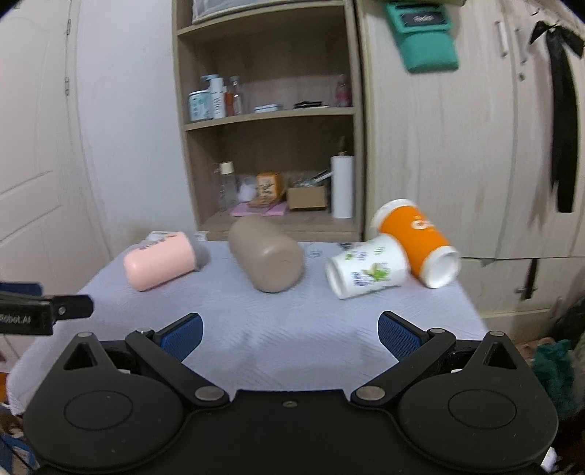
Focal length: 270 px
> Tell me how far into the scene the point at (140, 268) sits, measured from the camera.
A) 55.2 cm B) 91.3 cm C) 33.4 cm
C)
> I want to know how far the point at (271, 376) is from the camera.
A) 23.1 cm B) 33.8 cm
A)
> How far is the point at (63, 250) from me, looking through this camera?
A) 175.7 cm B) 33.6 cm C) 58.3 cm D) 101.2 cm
D)
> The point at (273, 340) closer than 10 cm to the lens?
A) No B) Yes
A)
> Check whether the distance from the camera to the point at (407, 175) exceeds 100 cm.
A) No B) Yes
A)
